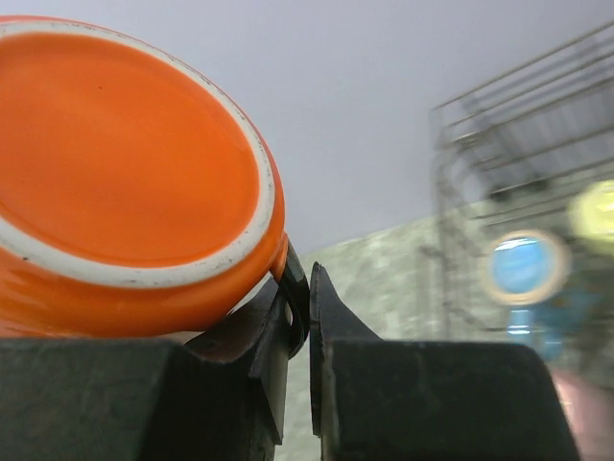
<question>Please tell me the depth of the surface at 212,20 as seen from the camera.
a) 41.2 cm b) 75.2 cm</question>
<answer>a</answer>
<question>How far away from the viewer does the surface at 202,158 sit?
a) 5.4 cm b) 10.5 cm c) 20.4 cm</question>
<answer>b</answer>
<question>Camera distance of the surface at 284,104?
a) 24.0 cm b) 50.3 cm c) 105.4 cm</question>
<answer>b</answer>
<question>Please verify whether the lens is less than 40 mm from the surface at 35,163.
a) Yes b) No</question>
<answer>b</answer>
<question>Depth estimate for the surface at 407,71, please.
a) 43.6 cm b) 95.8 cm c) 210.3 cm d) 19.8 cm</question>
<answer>a</answer>
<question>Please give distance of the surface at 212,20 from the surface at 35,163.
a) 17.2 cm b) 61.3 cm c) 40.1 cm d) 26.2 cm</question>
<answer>c</answer>
